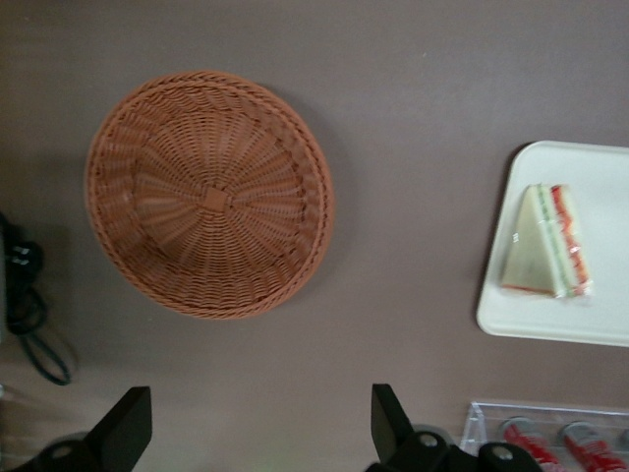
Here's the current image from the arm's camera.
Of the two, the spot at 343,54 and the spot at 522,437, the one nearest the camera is the spot at 343,54.
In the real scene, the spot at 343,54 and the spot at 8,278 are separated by 518mm, point to point.
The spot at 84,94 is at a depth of 462mm.
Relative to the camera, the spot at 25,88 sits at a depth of 462mm.
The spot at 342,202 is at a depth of 494mm.
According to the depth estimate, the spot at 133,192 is 481mm from the camera.
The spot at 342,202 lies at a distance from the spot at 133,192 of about 266mm.
